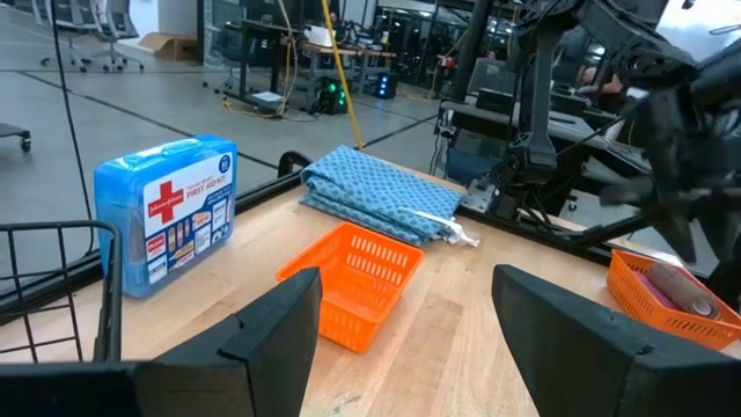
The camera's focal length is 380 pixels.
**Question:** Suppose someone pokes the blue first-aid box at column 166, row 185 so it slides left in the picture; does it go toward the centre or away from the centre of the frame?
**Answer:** Away from the centre

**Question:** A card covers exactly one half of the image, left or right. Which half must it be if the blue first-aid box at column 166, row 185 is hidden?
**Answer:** Left

